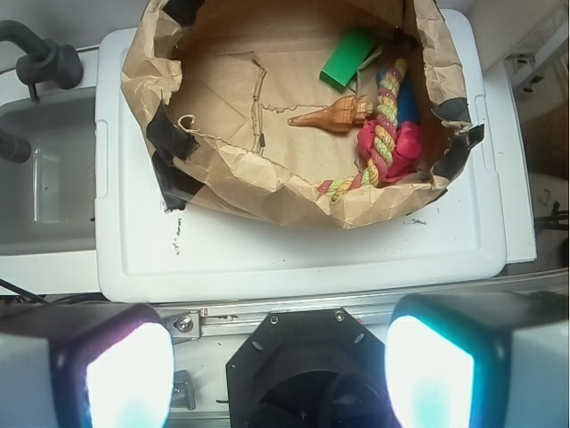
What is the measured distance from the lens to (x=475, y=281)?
288 millimetres

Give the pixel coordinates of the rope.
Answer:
[382,133]

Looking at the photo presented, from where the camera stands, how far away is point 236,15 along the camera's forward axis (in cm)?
28.5

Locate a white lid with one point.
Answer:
(294, 249)

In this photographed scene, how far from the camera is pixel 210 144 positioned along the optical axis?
0.18 metres

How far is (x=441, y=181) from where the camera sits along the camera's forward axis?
0.19 m

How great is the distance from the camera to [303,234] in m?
0.29

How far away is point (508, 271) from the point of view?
286mm

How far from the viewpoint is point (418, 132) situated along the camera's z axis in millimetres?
249
